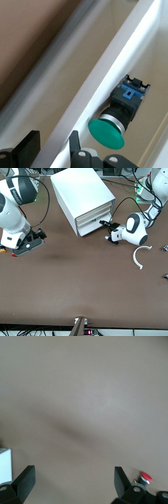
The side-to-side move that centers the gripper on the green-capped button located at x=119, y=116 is 63 mm to the right.
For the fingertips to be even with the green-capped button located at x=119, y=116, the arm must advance 11 mm.
